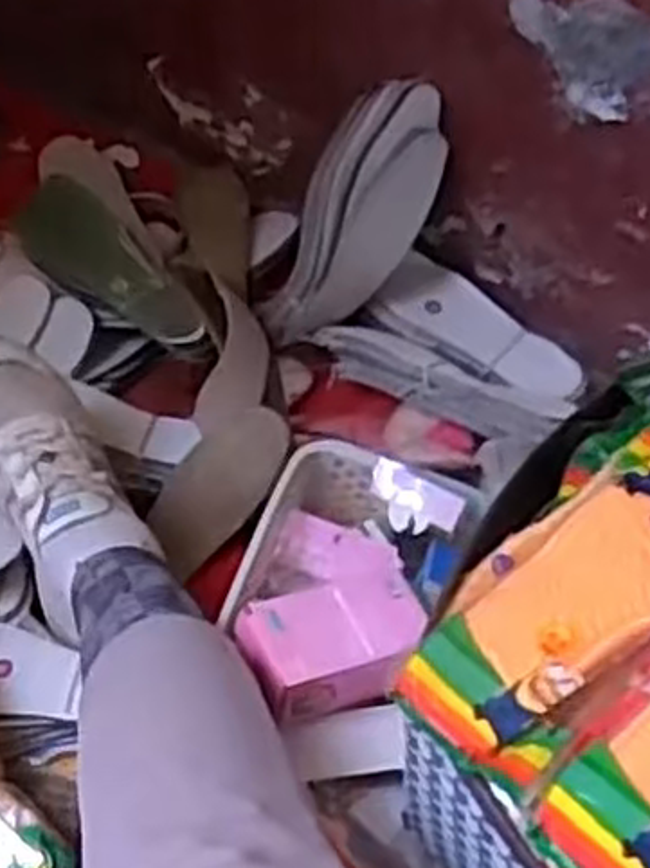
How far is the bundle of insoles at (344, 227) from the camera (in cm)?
99.5
